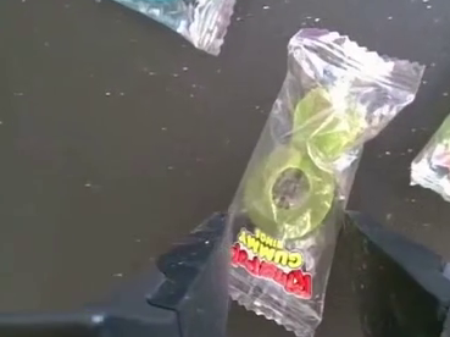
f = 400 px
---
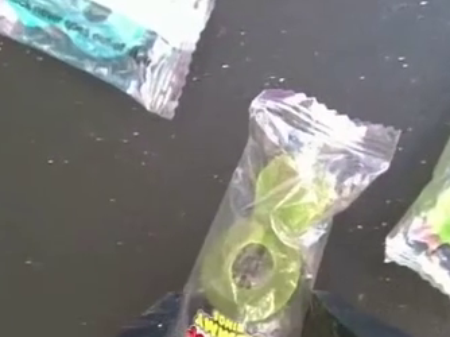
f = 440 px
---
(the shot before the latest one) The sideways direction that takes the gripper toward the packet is right.
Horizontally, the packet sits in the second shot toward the right.
